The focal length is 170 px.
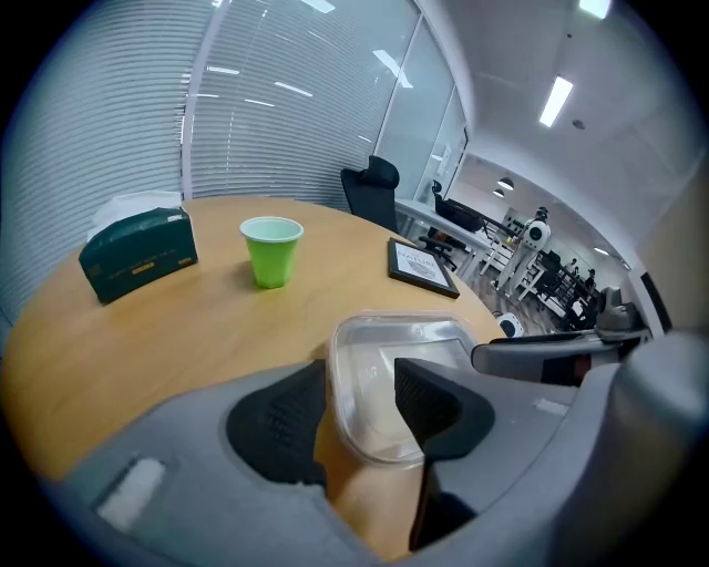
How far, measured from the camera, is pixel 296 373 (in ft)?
0.242

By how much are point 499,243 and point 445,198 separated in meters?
1.589

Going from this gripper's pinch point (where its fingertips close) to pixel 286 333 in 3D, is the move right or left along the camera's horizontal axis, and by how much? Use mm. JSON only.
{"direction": "left", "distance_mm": 81}

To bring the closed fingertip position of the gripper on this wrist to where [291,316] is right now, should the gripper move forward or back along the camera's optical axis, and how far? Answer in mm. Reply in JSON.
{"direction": "forward", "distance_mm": 74}

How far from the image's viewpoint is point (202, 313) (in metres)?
0.146

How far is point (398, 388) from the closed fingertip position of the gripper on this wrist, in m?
0.030

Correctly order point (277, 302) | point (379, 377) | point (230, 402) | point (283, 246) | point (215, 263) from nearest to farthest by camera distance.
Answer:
point (230, 402) → point (379, 377) → point (283, 246) → point (277, 302) → point (215, 263)

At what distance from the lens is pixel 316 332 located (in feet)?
0.578

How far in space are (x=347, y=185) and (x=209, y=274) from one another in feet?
2.736

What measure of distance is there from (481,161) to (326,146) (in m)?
4.123

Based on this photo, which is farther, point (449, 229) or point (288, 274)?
point (449, 229)

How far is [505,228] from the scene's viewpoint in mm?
2845

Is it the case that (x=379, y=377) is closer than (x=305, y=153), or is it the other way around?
(x=379, y=377)

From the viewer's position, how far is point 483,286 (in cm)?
236.6

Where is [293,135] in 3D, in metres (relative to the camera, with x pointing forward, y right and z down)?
(0.604, -0.290, -0.667)

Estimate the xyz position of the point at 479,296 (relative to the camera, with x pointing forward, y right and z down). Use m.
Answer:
(2.043, 1.731, 0.229)

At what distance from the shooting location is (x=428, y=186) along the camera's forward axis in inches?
86.07

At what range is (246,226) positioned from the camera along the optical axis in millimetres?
173

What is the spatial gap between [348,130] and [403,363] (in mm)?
1154

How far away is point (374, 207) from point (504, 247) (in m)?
3.443

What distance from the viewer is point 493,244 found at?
2904 mm

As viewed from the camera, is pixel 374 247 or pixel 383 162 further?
pixel 383 162

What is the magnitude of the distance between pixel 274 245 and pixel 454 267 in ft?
8.880

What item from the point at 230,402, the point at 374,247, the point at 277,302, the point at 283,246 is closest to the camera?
the point at 230,402

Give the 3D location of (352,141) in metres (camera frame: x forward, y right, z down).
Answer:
(0.852, -0.019, -0.850)

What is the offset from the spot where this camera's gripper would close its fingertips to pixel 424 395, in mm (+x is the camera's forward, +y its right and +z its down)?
(-44, 24, 1)

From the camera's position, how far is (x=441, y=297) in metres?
0.307
